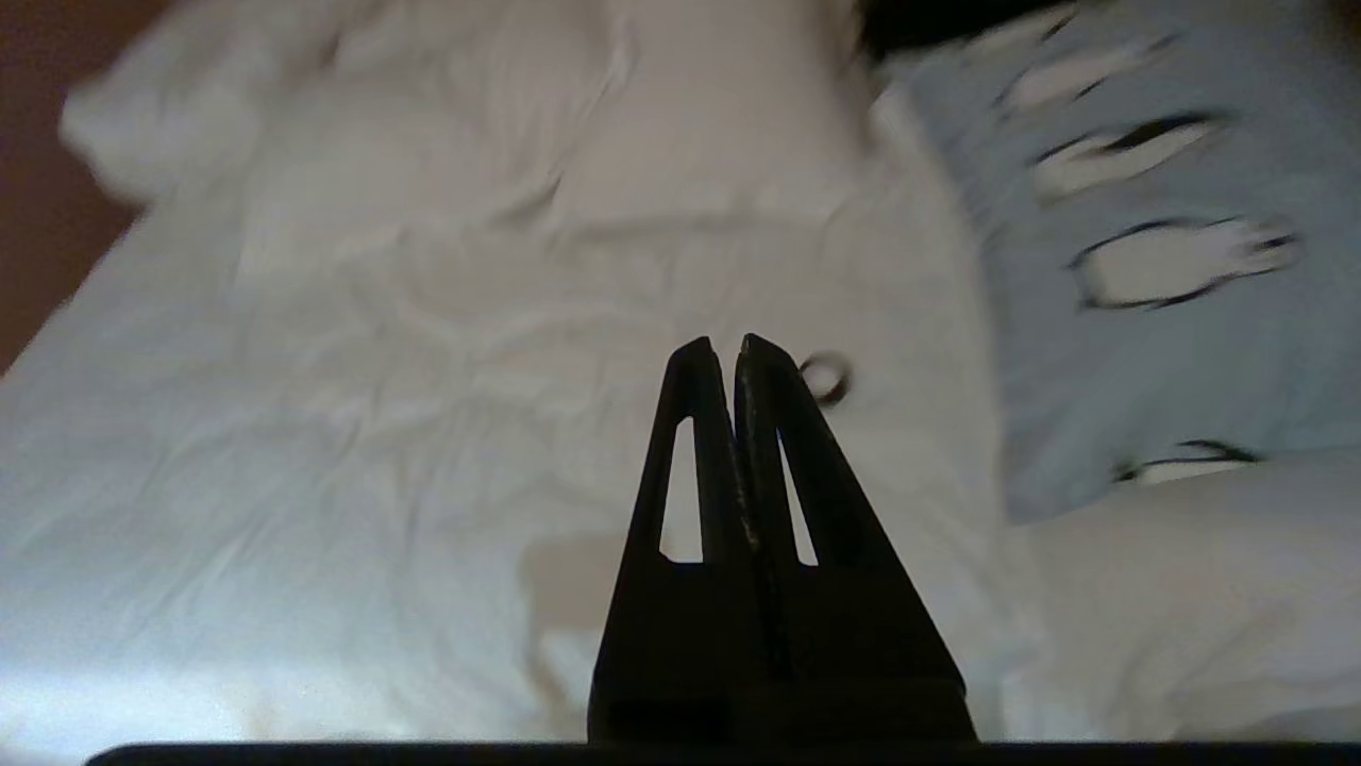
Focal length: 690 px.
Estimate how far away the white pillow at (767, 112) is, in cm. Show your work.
Real size ≈ 35.5 cm
Endpoints: (602, 112), (864, 112)
Size in the image = 864 − 602 = 262 px
Distance from the camera = focal length × real size / size in the image = 690 × 35.5 / 262 = 93.5 cm
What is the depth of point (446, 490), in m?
0.774
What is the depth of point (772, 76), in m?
0.893
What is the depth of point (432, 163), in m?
1.055
